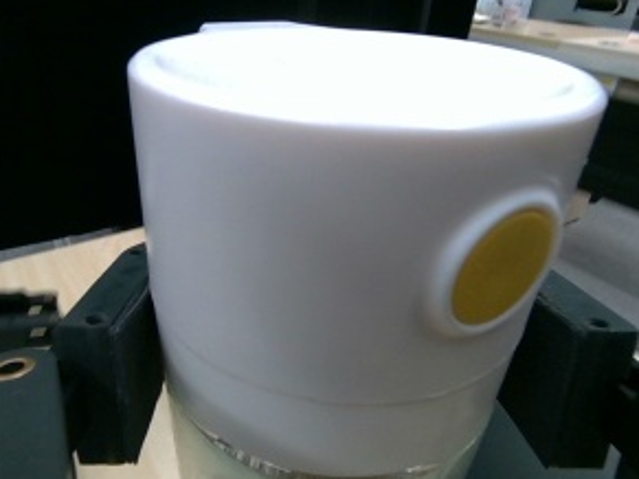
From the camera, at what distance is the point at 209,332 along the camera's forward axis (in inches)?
2.47

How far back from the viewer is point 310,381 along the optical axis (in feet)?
0.203

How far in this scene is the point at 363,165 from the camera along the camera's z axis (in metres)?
0.048

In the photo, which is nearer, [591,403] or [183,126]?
[183,126]

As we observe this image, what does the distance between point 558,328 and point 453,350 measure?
25mm

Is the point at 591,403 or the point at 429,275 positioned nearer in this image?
the point at 429,275

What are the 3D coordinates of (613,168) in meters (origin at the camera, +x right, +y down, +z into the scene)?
(0.756, -0.185, 1.301)

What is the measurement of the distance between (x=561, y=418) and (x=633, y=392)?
0.011 metres

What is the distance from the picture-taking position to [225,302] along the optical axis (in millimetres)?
59

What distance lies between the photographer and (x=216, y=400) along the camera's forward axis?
0.068m

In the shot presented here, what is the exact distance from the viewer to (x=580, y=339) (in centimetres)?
7.5

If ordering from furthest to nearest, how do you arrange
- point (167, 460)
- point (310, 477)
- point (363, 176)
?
1. point (167, 460)
2. point (310, 477)
3. point (363, 176)

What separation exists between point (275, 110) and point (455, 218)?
0.88 inches

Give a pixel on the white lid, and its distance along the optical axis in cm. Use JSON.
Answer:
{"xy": [361, 227], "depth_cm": 5.1}

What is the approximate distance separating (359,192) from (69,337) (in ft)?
0.163

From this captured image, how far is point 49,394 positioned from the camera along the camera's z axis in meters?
0.060

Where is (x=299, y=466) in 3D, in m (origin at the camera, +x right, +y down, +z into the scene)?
(-0.003, 0.033, 0.069)

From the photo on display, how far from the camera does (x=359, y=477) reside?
0.071 metres
